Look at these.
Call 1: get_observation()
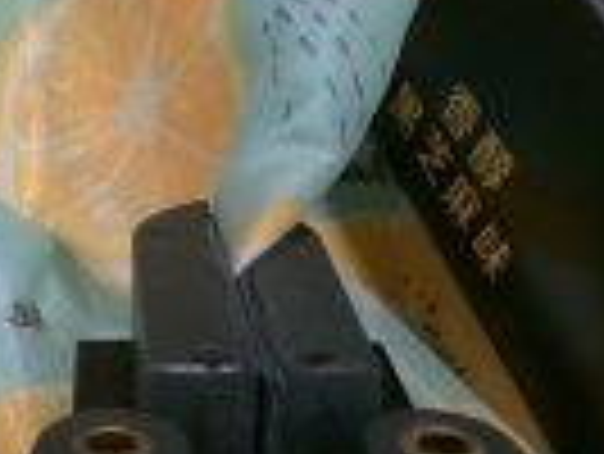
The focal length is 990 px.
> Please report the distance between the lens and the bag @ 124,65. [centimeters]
12.1cm
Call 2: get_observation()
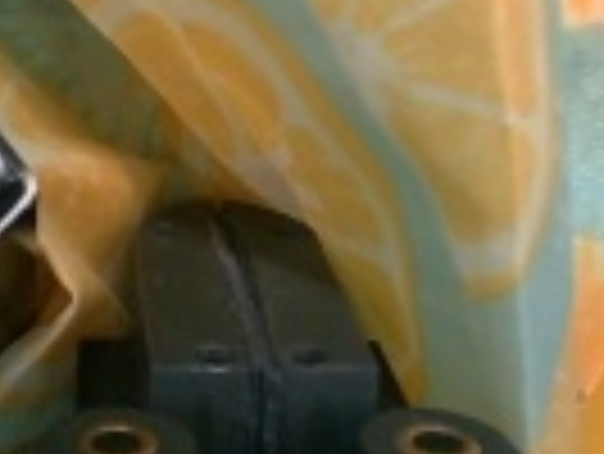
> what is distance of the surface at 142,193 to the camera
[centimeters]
9.1cm
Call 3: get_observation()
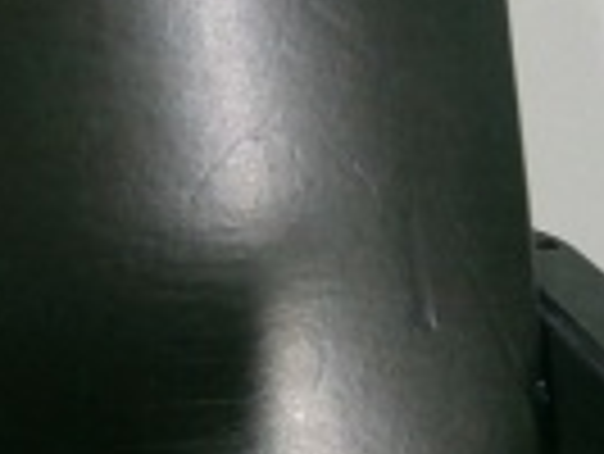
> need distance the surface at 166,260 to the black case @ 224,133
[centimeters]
1.2cm
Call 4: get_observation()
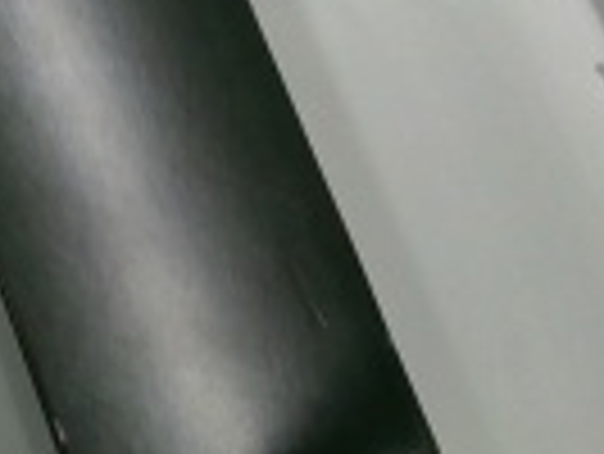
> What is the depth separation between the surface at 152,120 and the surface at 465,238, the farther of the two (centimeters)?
7.7cm
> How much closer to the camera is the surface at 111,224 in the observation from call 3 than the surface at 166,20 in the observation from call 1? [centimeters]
3.3cm
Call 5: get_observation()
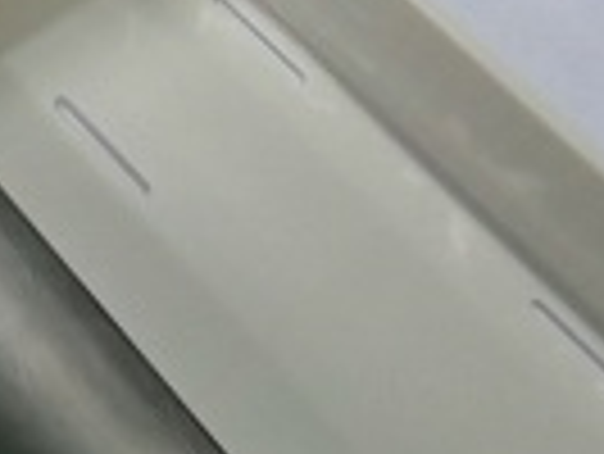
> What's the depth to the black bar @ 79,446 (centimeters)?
15.6cm
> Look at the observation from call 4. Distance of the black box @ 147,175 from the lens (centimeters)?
13.4cm
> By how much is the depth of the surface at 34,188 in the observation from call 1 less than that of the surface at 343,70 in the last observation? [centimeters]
13.7cm
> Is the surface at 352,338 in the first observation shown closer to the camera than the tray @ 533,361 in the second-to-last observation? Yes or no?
Yes
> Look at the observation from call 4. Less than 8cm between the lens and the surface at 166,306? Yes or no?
No
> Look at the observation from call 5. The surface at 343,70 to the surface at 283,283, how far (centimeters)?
6.3cm
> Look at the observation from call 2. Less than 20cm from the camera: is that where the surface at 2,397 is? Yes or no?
Yes
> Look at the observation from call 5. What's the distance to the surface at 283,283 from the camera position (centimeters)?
24.1cm
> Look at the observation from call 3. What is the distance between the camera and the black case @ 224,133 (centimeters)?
8.2cm
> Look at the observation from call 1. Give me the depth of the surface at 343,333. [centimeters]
8.3cm
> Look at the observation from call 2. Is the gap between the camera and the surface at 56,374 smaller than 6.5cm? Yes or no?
No
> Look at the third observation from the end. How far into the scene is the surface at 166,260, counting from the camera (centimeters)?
8.0cm
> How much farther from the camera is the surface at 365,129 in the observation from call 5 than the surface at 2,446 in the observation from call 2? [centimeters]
18.4cm
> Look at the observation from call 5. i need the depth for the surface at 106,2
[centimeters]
26.2cm
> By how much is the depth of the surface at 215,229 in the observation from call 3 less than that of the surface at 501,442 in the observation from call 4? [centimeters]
12.3cm
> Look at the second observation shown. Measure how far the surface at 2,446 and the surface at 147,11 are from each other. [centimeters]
3.9cm
